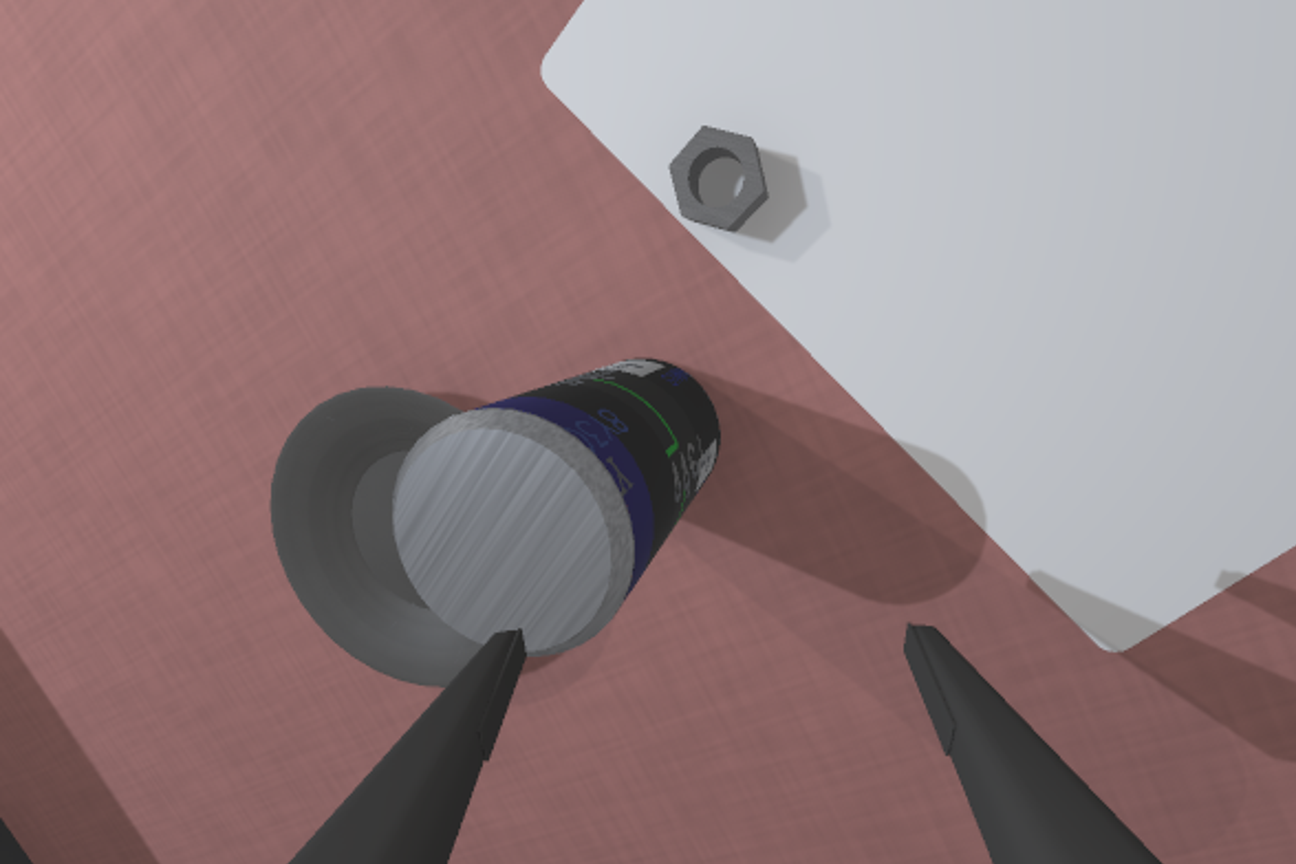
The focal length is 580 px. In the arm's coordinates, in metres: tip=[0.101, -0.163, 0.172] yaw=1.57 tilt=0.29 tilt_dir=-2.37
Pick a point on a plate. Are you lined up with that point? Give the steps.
Plate: pixel (355, 534)
Spot straight below the gripper: (779, 449)
Gap right in the picture ≈ -0.216 m
Gap up in the picture ≈ -0.053 m
Picture right, in the arm's axes = (cos(yaw), sin(yaw)) = (cos(1.57), sin(1.57)) = (0.001, 1.000)
Picture up, in the arm's axes = (-sin(yaw), cos(yaw)) = (-1.000, 0.001)
Move = gap right · picture right + gap up · picture up = -0.216 · (0.001, 1.000) + (-0.053) · (-1.000, 0.001) = (0.053, -0.216) m
New position = tip + move = (0.101, -0.163) + (0.053, -0.216) = (0.154, -0.379) m
Length of the move = √(0.053² + (-0.216)²) = 0.222 m
Lined up (within 0.02 m)? 0.222 ≥ 0.02, so no
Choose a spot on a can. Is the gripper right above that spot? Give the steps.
Can: pixel (552, 501)
Spot straight below the gripper: (779, 449)
Gap right in the picture ≈ -0.043 m
Gap up in the picture ≈ 0.018 m, after correcting for the viewing angle (in raw pixels, the point is below the landing spot)
Picture right, in the arm's axes = (cos(yaw), sin(yaw)) = (cos(1.57), sin(1.57)) = (0.001, 1.000)
Picture up, in the arm's axes = (-sin(yaw), cos(yaw)) = (-1.000, 0.001)
Move = gap right · picture right + gap up · picture up = -0.043 · (0.001, 1.000) + 0.018 · (-1.000, 0.001) = (-0.018, -0.043) m
New position = tip + move = (0.101, -0.163) + (-0.018, -0.043) = (0.083, -0.206) m
Length of the move = √((-0.018)² + (-0.043)²) = 0.047 m
Lined up (within 0.02 m)? 0.047 ≥ 0.02, so no
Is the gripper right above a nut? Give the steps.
Nut: pixel (697, 162)
Spot straight below the gripper: (779, 449)
Gap right in the picture ≈ -0.031 m
Gap up in the picture ≈ 0.113 m
Picture right, in the arm's axes = (cos(yaw), sin(yaw)) = (cos(1.57), sin(1.57)) = (0.001, 1.000)
Picture up, in the arm's axes = (-sin(yaw), cos(yaw)) = (-1.000, 0.001)
Move = gap right · picture right + gap up · picture up = -0.031 · (0.001, 1.000) + 0.113 · (-1.000, 0.001) = (-0.113, -0.031) m
New position = tip + move = (0.101, -0.163) + (-0.113, -0.031) = (-0.012, -0.194) m
Length of the move = √((-0.113)² + (-0.031)²) = 0.117 m
Lined up (within 0.02 m)? 0.117 ≥ 0.02, so no
